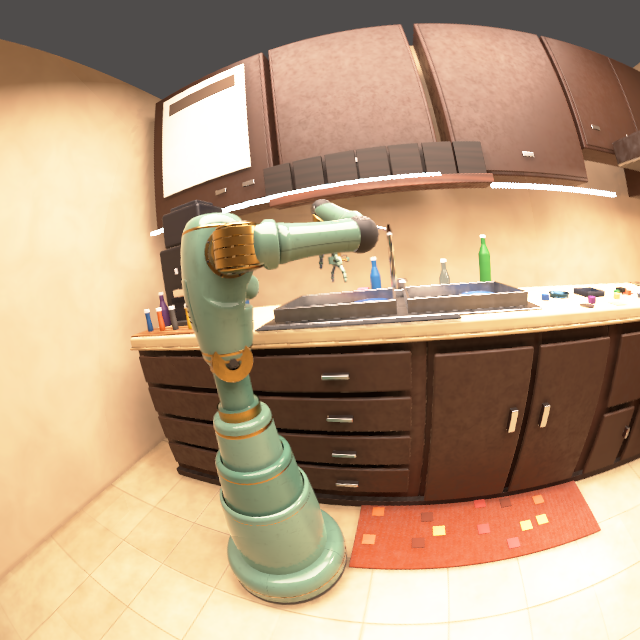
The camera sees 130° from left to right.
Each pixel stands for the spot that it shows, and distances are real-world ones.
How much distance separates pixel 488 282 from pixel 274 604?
1682mm

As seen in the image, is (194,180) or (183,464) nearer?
(183,464)

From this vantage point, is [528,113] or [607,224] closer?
[528,113]

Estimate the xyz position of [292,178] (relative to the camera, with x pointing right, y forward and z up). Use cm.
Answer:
(-15.4, 144.7, 79.4)

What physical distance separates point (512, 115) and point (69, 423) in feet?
10.188

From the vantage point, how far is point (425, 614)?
0.545 metres

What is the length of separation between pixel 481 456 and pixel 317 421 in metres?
0.709

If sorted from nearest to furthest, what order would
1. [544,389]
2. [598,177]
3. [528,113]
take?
[544,389] < [528,113] < [598,177]

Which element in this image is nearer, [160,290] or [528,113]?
[528,113]

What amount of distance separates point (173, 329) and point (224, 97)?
4.995ft

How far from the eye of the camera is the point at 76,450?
1113mm

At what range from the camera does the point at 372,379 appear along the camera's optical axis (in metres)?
0.980

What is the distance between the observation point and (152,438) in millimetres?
1753

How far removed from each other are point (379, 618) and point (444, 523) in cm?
52.3

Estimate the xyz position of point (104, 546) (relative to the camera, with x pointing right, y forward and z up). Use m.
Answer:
(-1.100, 0.801, -1.156)

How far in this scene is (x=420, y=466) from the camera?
1.068m

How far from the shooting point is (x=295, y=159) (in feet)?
4.644

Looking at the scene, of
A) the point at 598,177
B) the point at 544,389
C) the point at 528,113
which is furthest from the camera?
the point at 598,177

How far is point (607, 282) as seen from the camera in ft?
4.903

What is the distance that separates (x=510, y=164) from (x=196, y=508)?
99.39 inches

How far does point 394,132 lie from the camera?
125.2 cm

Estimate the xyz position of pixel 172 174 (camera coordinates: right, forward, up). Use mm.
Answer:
(-1025, 1600, 1011)

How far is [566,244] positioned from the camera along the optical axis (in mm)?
1561
